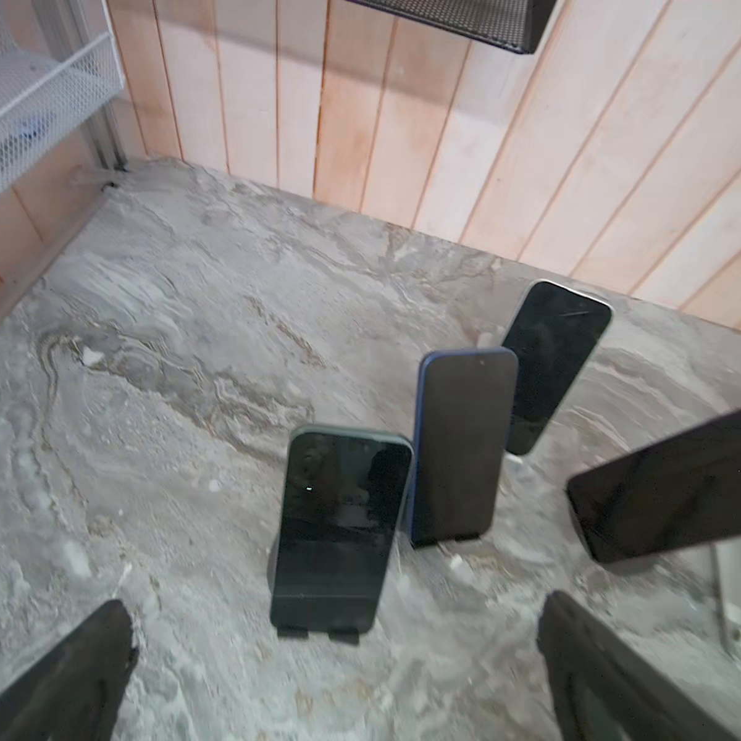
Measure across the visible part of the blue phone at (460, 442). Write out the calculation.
Physical size: about 14.4 cm
Endpoints: (451, 539), (470, 348)
Size in pixels = sqrt((470 - 451)^2 + (539 - 348)^2) = 192 px
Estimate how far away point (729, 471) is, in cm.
27.8
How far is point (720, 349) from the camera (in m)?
0.506
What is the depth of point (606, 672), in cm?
7.1
